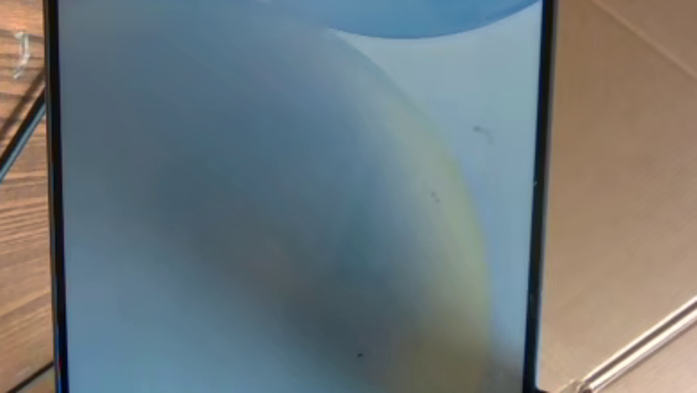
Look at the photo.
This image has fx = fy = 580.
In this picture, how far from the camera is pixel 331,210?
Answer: 8.0 cm
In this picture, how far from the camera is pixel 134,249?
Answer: 7.6 cm
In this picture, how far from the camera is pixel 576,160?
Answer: 83.2 cm
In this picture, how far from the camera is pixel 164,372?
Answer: 7.9 cm
